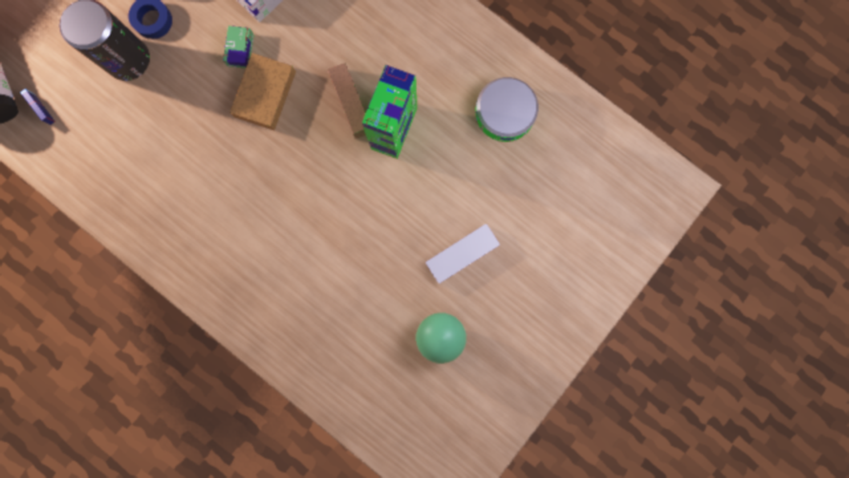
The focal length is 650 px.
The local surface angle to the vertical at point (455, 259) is 90°.
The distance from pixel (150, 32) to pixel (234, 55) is 12.5 cm.
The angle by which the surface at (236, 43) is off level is 0°.
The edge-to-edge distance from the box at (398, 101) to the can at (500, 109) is 8.2 cm.
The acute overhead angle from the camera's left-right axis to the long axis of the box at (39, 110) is 51°.
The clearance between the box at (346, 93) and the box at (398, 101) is 0.6 cm.
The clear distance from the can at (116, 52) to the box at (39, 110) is 10.1 cm.
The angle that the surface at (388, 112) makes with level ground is 0°.
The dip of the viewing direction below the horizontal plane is 84°.
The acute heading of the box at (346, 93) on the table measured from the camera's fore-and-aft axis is 21°.
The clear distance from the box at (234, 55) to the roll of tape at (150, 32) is 8.9 cm.
